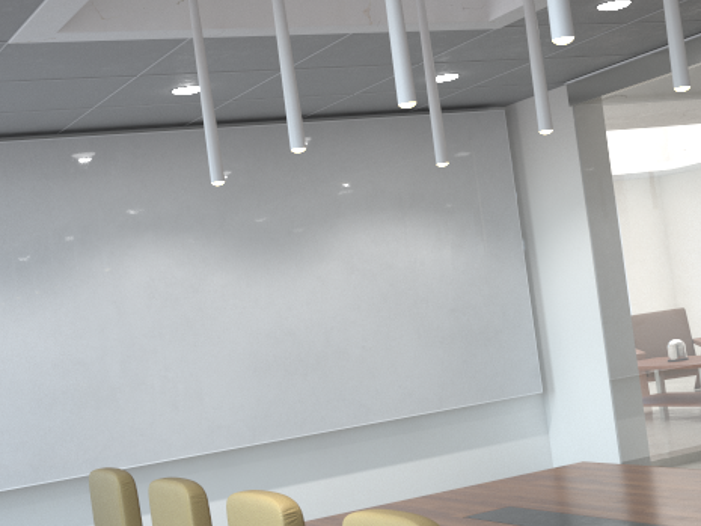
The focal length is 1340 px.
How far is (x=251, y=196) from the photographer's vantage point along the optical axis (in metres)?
10.5

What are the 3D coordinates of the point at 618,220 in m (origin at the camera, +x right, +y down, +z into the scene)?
(2.12, -0.33, 10.53)

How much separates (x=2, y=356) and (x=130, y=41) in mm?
3156

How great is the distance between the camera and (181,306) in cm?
1013

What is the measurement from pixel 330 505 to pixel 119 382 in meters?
2.09

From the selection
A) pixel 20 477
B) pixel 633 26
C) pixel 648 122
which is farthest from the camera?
pixel 648 122

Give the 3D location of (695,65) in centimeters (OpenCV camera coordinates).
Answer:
(247, -141, 959)

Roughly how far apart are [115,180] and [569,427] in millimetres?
4412

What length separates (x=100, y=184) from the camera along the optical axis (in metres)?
9.95

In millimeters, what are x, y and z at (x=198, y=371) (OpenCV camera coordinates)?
(-1155, 826, 10143)

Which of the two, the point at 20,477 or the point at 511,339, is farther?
the point at 511,339

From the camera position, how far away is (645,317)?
1035 cm

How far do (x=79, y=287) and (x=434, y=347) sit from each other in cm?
302

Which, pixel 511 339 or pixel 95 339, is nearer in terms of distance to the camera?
pixel 95 339

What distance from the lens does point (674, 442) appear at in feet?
33.4

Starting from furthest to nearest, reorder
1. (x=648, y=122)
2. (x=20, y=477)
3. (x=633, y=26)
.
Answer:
1. (x=648, y=122)
2. (x=20, y=477)
3. (x=633, y=26)

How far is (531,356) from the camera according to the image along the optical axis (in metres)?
11.5

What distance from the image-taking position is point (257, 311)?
1040 centimetres

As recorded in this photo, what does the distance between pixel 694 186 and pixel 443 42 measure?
7.84ft

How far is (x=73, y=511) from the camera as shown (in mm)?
9825

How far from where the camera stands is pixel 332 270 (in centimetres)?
1073

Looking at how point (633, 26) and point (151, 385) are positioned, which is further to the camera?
point (151, 385)

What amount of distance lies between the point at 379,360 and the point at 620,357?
6.37 feet
